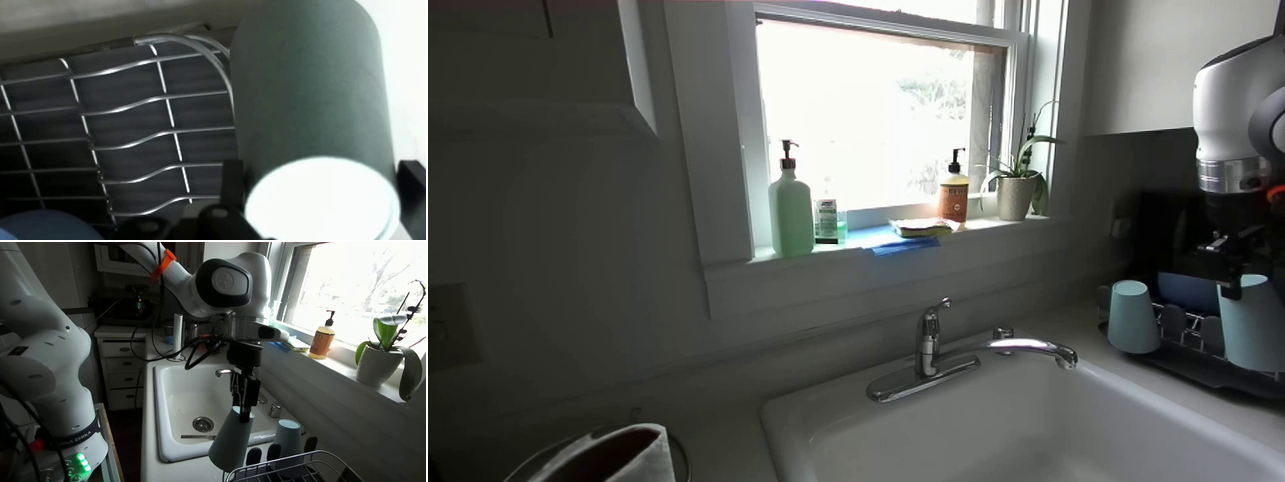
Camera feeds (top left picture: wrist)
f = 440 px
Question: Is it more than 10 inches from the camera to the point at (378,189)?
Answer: No.

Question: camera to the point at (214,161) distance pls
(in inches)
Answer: The depth is 14.9 inches.

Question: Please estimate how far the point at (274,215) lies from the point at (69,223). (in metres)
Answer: Roughly 0.283 metres in a straight line.

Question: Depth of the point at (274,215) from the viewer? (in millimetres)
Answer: It's about 160 millimetres away.

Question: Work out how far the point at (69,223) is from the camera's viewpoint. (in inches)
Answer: 15.5 inches, roughly.

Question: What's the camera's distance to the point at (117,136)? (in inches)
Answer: The camera is 16.1 inches from the point at (117,136).

